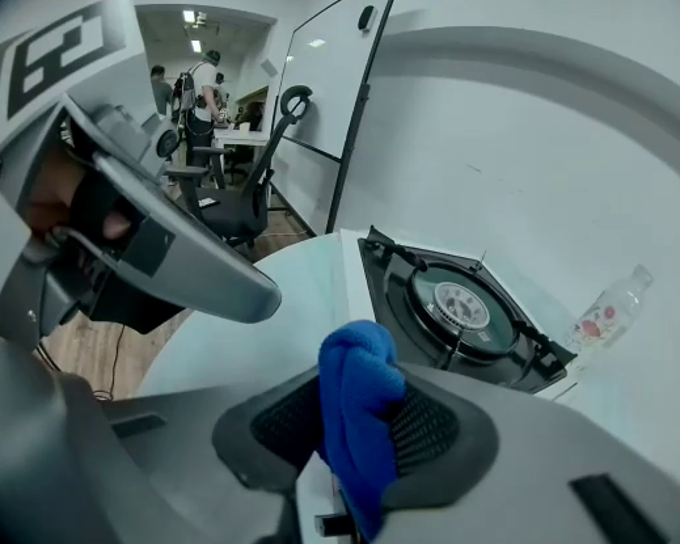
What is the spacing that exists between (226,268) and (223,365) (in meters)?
0.148

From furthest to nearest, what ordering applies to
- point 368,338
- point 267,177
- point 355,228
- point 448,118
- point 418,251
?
point 355,228 > point 267,177 > point 448,118 > point 418,251 > point 368,338

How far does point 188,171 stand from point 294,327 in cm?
85.4

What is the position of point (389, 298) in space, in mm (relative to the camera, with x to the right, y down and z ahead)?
(45, 24, 176)

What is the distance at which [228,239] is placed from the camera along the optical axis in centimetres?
111.9

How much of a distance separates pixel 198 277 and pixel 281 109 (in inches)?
40.08

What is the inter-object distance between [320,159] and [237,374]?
1.639 metres

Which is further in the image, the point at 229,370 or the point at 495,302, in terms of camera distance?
the point at 495,302

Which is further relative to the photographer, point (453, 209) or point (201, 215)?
point (201, 215)

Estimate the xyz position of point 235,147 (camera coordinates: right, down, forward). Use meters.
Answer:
(-1.515, -1.731, 2.365)

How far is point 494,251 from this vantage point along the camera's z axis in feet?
1.958

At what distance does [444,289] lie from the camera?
20.2 centimetres

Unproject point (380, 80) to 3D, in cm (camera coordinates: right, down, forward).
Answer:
(20.5, -107.3, 82.2)

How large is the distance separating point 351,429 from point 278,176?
266.8 cm

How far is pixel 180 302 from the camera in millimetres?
70

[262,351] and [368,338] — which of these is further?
[262,351]

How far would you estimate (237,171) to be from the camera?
265.2 cm

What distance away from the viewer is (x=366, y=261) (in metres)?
0.214

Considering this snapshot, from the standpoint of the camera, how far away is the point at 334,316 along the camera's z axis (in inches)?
9.78

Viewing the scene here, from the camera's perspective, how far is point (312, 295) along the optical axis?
10.64 inches

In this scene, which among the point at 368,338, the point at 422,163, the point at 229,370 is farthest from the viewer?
the point at 422,163

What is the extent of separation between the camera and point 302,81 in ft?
3.011

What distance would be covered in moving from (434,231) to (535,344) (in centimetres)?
72.8
